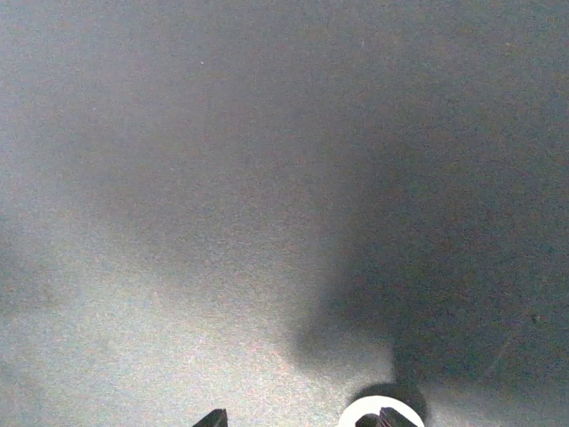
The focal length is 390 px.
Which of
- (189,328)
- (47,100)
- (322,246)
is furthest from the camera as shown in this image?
(47,100)

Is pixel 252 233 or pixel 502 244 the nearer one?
pixel 502 244

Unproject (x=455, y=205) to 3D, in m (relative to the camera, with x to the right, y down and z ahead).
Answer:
(0.051, -0.002, 0.112)

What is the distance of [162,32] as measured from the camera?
154 mm

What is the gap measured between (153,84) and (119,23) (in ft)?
0.110

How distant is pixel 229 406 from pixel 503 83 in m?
0.140

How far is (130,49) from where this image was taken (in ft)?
0.526

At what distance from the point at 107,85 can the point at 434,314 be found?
156 mm

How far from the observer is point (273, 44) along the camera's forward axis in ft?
0.444

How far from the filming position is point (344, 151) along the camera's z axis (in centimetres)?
12.5

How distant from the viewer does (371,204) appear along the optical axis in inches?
4.80

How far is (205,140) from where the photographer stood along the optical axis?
14.6cm

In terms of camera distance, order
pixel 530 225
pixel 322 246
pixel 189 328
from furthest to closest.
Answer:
1. pixel 189 328
2. pixel 322 246
3. pixel 530 225

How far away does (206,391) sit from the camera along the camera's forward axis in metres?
0.145

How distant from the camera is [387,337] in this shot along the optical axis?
0.393 ft

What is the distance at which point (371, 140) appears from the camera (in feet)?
0.400

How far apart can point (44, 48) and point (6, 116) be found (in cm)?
4.0

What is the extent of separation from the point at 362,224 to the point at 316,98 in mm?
45

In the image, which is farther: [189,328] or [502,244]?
[189,328]

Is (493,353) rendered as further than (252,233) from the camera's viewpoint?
No

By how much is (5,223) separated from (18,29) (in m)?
0.094

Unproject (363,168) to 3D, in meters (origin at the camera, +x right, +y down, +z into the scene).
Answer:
(0.025, -0.014, 0.123)

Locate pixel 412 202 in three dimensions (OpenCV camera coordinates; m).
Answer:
(0.039, -0.003, 0.117)
